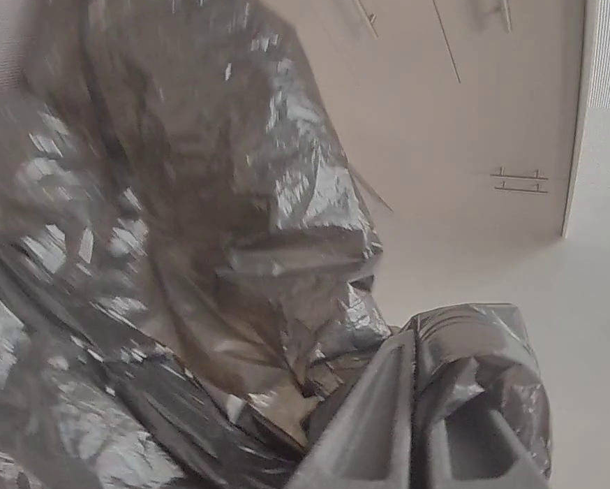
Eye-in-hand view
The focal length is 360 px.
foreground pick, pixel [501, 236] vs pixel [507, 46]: Pixel [507, 46].
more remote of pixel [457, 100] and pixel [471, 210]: Pixel [471, 210].
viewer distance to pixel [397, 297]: 1348 mm.
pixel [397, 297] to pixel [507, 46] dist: 1042 mm.
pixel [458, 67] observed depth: 534 mm.
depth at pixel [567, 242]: 1041 mm.
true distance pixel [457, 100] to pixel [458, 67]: 98 mm.
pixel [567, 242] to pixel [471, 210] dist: 367 mm.
